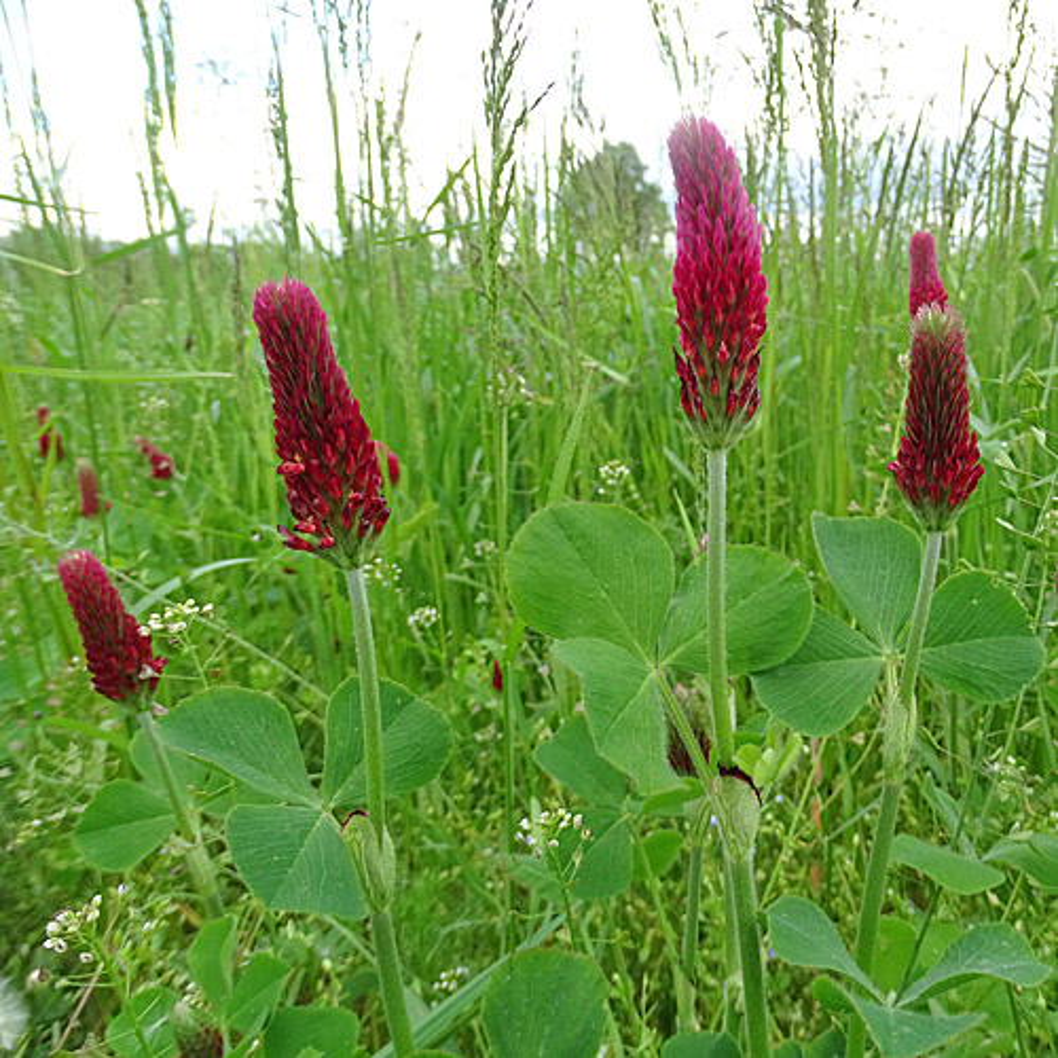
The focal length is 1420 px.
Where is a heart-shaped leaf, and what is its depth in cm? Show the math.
Pixel: (591, 576)
Edges: (511, 544), (667, 606)
Span in pixels = √((667 − 511)² + (606 − 544)²) = 168 px
Actual span ≈ 2.8 cm
Distance = focal length × actual span ÷ span in pixels = 1420 × 2.8 ÷ 168 = 23.7 cm
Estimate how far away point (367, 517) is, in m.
0.23
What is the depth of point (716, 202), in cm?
20.8
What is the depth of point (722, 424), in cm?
21.2
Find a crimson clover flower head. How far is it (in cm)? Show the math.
Pixel: (716, 286)
Edges: (703, 121), (724, 447)
Span in pixels = √((724 − 703)² + (447 − 121)²) = 327 px
Actual span ≈ 4.8 cm
Distance = focal length × actual span ÷ span in pixels = 1420 × 4.8 ÷ 327 = 20.8 cm
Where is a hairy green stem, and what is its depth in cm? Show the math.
Pixel: (718, 606)
Edges: (716, 451), (722, 762)
Span in pixels = √((722 − 716)² + (762 − 451)²) = 311 px
Actual span ≈ 4.6 cm
Distance = focal length × actual span ÷ span in pixels = 1420 × 4.6 ÷ 311 = 21.0 cm
